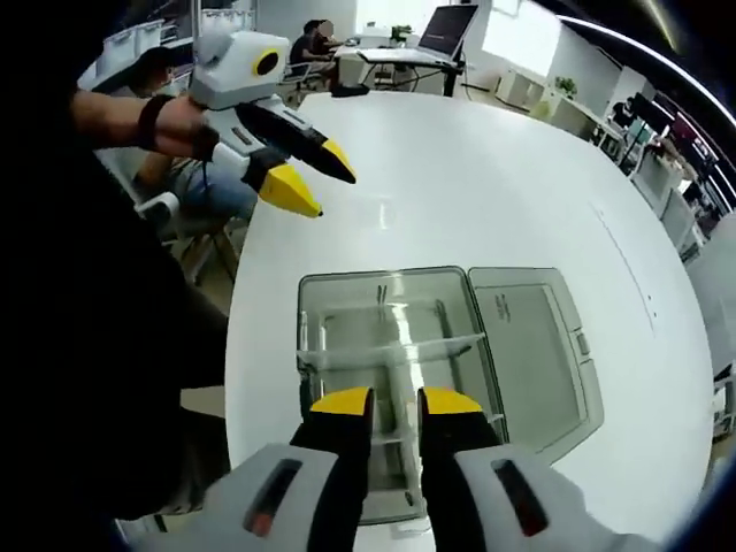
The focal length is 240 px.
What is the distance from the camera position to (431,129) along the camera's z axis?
1.310ft

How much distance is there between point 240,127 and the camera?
13.4 cm

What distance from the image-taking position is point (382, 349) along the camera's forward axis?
13.7cm

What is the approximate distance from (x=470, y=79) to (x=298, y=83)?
121.49 inches

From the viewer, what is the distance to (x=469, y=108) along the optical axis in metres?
0.52

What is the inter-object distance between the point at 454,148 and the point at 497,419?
397 mm

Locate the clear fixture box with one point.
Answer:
(345, 311)

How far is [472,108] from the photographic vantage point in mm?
527

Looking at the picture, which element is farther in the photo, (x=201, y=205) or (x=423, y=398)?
(x=201, y=205)

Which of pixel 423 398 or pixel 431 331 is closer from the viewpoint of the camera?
pixel 423 398

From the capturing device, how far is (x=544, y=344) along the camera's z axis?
177 mm

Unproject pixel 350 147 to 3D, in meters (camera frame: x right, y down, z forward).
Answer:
(-0.057, -0.207, 0.336)

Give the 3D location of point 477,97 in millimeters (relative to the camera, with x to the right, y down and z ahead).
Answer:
(1576, -3173, 3101)

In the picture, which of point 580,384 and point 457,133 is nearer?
point 580,384

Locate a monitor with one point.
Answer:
[446,25]

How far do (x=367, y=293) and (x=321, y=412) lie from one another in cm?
10.8

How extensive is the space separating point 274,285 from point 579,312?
1.066ft

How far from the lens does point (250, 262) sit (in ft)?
0.71

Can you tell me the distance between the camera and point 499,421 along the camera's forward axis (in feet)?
0.39
